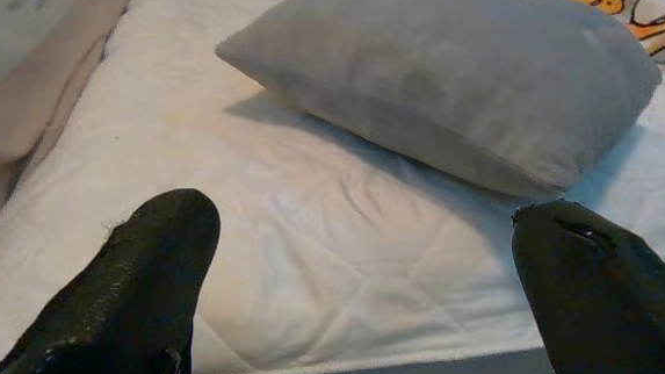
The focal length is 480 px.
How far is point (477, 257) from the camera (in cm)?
40.2
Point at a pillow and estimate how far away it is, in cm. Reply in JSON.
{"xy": [503, 86], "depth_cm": 36.0}
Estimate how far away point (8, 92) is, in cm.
57.3
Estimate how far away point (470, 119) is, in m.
0.365
